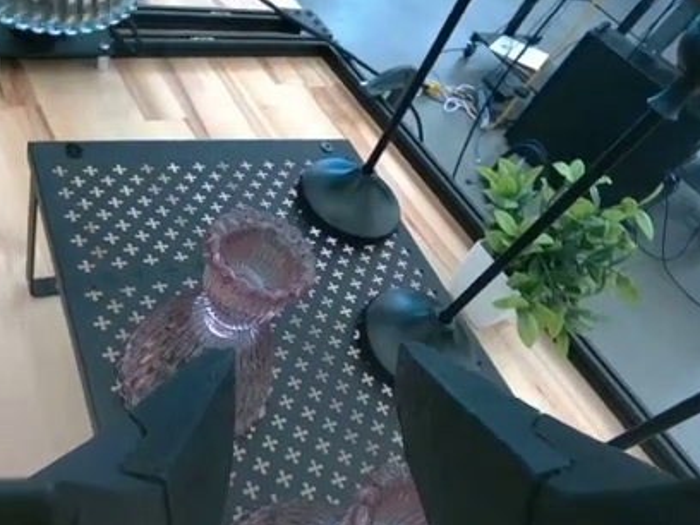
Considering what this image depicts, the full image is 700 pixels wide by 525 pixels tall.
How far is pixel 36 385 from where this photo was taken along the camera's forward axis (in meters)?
0.334

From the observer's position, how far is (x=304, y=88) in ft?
2.289

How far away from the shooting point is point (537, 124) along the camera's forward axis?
258.3 cm

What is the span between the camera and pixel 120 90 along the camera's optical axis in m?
0.547

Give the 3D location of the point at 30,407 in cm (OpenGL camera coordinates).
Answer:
(-20.1, -9.2, -32.4)

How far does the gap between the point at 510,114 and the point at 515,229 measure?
2.487 m

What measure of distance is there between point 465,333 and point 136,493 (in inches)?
11.04

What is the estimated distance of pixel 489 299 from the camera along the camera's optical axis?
20.16 inches

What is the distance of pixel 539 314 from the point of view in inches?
18.69

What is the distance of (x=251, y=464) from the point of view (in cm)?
23.2

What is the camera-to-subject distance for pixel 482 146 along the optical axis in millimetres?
2629

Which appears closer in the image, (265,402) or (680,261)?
(265,402)

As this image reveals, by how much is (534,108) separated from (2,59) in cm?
242.8

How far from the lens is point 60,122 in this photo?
1.587 feet

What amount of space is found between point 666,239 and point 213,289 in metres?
2.972

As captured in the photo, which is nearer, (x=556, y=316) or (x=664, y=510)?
(x=664, y=510)

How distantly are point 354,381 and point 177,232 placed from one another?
0.121m

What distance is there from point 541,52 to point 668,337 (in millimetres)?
1702

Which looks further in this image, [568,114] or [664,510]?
[568,114]

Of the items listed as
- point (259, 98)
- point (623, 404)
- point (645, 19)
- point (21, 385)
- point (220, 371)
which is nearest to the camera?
point (220, 371)

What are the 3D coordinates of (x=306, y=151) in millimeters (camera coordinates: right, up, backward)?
(-31, 75, -379)

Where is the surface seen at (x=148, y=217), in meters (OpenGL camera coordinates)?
(-0.108, 0.024, -0.287)

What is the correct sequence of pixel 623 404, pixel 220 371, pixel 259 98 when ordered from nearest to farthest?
pixel 220 371, pixel 623 404, pixel 259 98
